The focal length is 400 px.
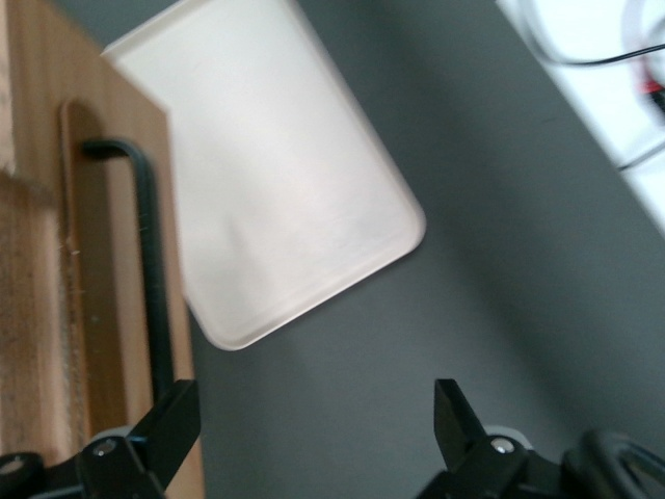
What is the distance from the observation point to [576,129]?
44.8 centimetres

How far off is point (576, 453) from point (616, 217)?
0.438m

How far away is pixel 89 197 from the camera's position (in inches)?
7.68

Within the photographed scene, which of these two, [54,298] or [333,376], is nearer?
[54,298]

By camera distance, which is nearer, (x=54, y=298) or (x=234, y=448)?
(x=54, y=298)

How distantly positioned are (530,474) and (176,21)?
569 mm

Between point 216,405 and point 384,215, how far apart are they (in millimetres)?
291

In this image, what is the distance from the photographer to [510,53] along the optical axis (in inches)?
17.99

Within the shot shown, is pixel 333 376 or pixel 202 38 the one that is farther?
pixel 202 38

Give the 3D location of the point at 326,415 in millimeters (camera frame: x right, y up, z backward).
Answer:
(-12, -185, -448)

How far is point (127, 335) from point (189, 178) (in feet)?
1.025

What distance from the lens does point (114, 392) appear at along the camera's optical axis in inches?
7.22

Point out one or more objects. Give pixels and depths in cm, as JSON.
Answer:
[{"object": "handle", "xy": [152, 281], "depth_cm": 20.6}]

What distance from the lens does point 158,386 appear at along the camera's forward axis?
19.9 centimetres

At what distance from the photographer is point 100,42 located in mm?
493

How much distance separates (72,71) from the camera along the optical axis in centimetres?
20.8

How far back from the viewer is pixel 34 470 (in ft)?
0.299

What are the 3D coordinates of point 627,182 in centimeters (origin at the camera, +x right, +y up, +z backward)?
(32.2, 7.5, -44.1)
